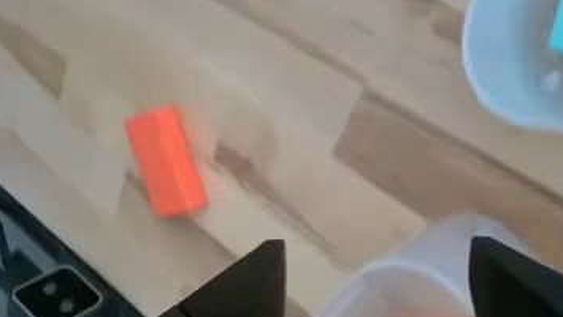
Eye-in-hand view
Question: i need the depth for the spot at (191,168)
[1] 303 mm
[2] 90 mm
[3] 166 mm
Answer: [1] 303 mm

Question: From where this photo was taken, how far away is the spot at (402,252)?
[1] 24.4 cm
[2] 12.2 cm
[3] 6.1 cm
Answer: [1] 24.4 cm

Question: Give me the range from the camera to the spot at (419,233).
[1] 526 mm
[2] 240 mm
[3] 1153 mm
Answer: [2] 240 mm

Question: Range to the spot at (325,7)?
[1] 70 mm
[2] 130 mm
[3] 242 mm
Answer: [3] 242 mm

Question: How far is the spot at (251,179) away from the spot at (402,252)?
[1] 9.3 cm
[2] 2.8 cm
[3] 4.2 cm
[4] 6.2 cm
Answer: [1] 9.3 cm

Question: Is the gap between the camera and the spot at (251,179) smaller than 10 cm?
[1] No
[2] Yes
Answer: [1] No

